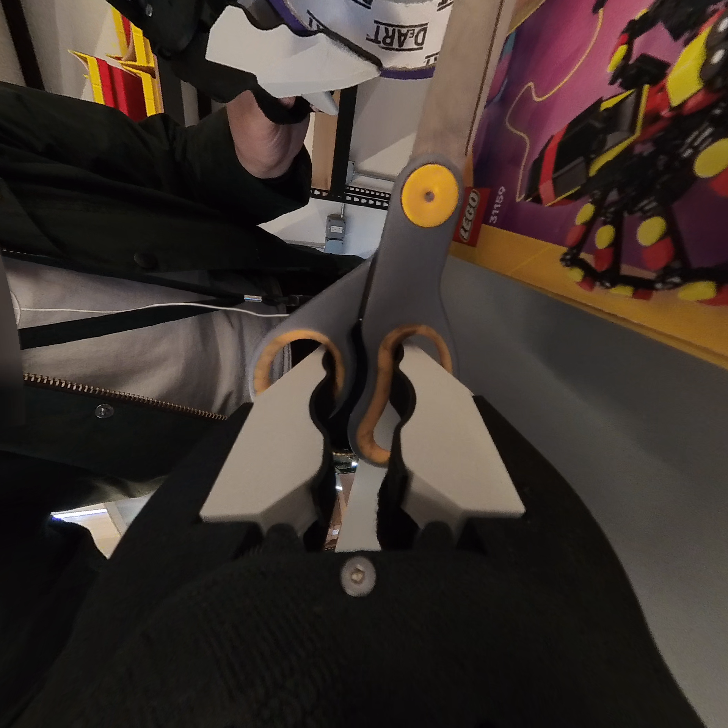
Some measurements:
The spot at pixel column 195, row 279 is more remote from the camera than the spot at pixel column 214, row 79 by 180 mm.
The camera sees the spot at pixel column 291, row 681 at a depth of 40 mm.
The extra depth of the spot at pixel column 22, row 627 over the spot at pixel column 459, row 14 is 166 mm.
From the viewpoint of this photo, the spot at pixel column 49, row 658 is 251 mm away.
The distance from the camera to the spot at pixel column 455, row 333 comes out to 207 mm.
